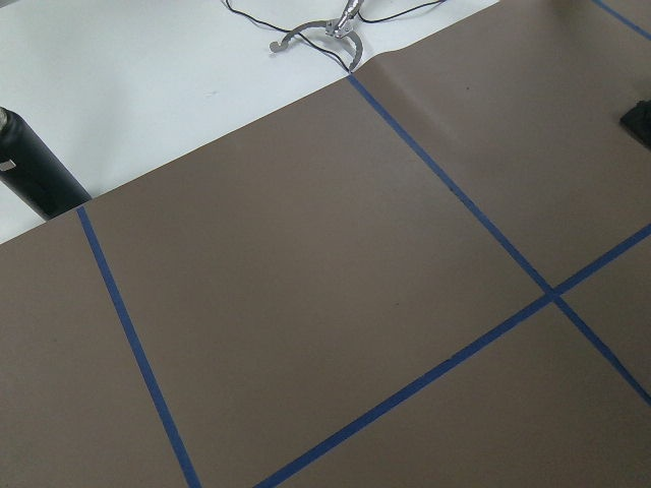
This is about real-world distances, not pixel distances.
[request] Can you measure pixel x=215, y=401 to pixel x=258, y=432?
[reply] 55 millimeters
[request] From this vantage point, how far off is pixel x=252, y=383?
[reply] 478 millimeters
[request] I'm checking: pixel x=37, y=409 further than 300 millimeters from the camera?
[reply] yes
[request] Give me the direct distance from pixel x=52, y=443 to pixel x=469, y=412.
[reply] 407 millimeters
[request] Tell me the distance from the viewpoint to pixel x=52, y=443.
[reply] 462 millimeters
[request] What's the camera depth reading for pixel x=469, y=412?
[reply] 453 millimeters
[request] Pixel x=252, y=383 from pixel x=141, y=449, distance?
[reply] 120 millimeters
